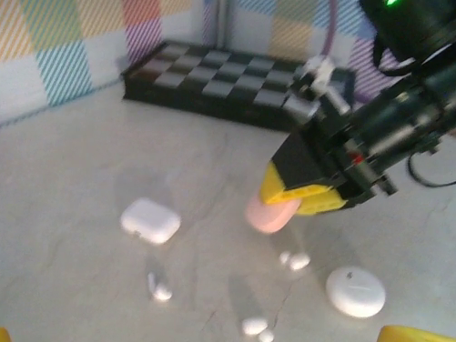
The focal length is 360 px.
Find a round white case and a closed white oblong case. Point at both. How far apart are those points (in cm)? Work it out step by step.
Round white case: at (355, 291), depth ~ 30.6 cm
Closed white oblong case: at (150, 220), depth ~ 36.3 cm
Gap in the image plane ~ 19.2 cm
Depth gap = 36.3 - 30.6 = 5.7 cm
Straight-line distance = sqrt(gap in the image plane**2 + depth gap**2) = sqrt(19.2**2 + 5.7**2) = 20.0 cm
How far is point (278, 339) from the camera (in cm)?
29.5
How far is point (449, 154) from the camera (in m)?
0.50
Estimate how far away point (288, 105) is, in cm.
37.3
